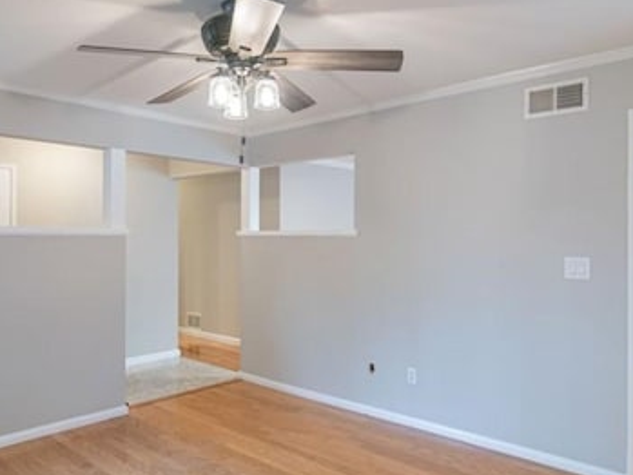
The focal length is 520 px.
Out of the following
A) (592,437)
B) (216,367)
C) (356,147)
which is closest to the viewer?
(592,437)

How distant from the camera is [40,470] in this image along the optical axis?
9.78ft

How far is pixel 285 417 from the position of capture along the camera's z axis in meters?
4.16

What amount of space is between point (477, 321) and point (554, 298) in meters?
0.51

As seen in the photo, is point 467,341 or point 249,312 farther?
point 249,312

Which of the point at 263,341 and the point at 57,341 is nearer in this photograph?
the point at 57,341

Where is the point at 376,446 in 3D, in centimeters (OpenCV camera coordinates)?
(38, 144, 366)

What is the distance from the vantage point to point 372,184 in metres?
4.29

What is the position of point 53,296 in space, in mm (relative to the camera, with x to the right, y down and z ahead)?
(-1939, 431, 3567)

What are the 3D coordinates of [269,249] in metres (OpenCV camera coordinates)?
(-0.49, 0.11, 5.01)

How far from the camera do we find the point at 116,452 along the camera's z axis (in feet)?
10.8

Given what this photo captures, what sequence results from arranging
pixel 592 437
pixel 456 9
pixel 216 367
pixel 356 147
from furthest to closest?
pixel 216 367
pixel 356 147
pixel 592 437
pixel 456 9

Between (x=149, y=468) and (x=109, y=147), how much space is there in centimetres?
240

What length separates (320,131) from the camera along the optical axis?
464 centimetres

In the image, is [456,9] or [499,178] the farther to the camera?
[499,178]

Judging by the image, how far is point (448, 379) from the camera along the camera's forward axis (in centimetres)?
392

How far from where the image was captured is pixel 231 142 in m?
5.02

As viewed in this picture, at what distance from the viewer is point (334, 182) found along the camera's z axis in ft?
23.0

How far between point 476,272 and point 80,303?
289cm

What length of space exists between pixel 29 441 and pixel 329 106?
3.37 meters

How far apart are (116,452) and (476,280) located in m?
2.71

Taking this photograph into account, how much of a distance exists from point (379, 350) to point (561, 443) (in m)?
1.33

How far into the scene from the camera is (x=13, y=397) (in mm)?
3344
